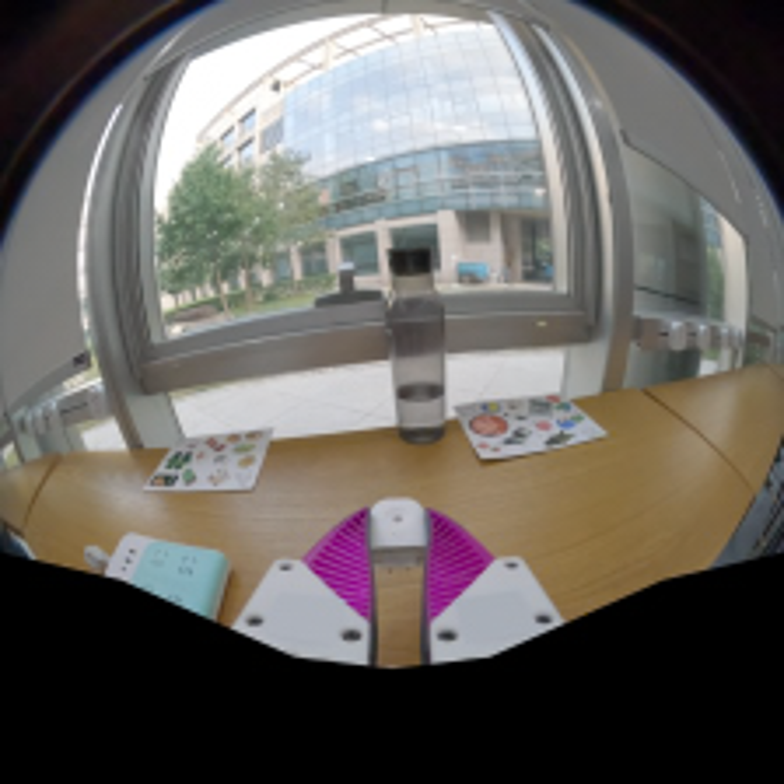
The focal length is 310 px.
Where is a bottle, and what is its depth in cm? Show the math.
Pixel: (414, 313)
Endpoints: (390, 346), (442, 346)
Apparent size = 442 - 390 = 52 px
Physical size ≈ 6.4 cm
Distance from the camera = focal length · physical size / apparent size = 310 · 6.4 / 52 = 38.2 cm
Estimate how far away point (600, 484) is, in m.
0.286
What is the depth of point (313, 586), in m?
0.081
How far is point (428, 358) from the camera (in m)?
0.372
